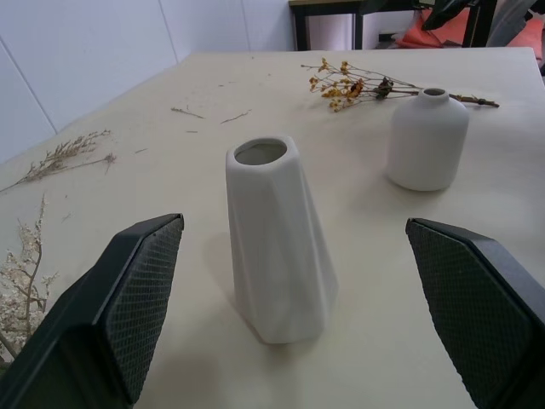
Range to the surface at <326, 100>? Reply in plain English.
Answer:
21.3 inches from the camera.
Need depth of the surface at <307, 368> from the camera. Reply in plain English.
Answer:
Approximately 8.1 inches.
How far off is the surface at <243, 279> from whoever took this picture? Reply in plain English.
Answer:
Roughly 8.2 inches from the viewpoint.
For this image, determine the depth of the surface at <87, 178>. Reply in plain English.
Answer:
It's 17.2 inches away.
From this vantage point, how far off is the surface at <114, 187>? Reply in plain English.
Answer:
It's 16.0 inches away.
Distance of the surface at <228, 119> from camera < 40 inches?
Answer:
Yes
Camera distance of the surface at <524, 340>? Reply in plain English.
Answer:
Estimated at 2.3 inches.
